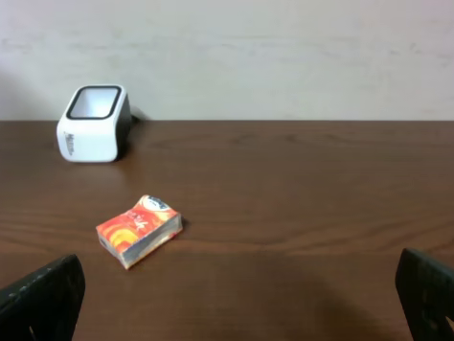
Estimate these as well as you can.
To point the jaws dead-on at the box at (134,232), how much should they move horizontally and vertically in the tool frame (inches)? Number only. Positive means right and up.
-3.9, -4.4
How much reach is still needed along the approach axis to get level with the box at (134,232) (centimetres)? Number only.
17.5
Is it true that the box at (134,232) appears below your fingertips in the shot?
no
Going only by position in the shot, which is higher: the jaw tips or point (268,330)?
the jaw tips
